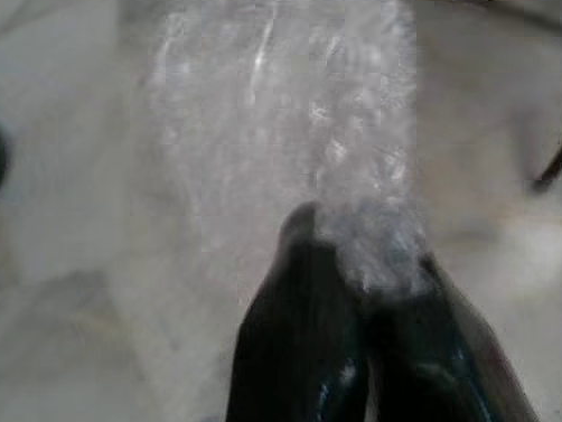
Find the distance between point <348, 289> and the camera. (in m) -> The camera is 0.064 m from point <348, 289>.
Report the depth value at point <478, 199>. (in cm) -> Its depth is about 80.0 cm.
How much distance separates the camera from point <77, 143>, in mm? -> Point <77, 143> sits about 804 mm away.
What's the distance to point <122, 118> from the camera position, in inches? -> It's about 31.9 in away.
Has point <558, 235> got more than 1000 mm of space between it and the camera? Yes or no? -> no
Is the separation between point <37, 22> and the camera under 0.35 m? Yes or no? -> no
